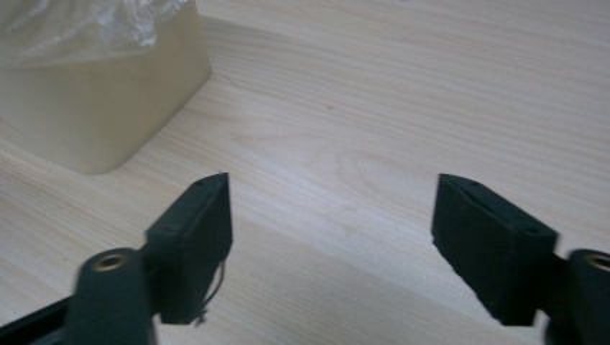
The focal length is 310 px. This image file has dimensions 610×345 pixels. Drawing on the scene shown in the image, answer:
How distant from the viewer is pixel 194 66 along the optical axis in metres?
0.25

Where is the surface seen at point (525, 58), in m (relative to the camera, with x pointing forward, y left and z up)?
(0.280, -0.201, 0.104)

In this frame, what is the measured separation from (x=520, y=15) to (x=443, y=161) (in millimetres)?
228

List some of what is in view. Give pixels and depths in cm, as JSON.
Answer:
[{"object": "bin", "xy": [92, 94], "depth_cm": 17.6}]

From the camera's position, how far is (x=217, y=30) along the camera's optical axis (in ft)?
1.02

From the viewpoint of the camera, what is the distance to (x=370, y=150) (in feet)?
0.73

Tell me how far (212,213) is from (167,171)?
5.89 inches

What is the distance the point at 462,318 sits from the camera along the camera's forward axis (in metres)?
0.16

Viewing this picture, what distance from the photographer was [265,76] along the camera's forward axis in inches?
10.61

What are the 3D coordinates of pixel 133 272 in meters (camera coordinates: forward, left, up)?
(0.060, 0.033, -0.019)

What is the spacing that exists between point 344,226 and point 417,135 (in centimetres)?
9.3

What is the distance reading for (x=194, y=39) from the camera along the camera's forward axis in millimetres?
236

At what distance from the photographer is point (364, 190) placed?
0.664ft

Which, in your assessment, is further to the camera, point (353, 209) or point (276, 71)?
point (276, 71)

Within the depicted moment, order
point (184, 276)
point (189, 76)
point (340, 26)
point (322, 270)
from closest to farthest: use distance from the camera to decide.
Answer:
point (184, 276)
point (322, 270)
point (189, 76)
point (340, 26)

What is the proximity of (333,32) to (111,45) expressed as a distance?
0.684 ft

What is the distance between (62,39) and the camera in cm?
15.0
